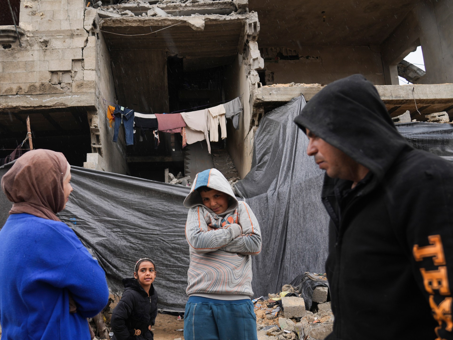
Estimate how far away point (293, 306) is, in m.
4.301
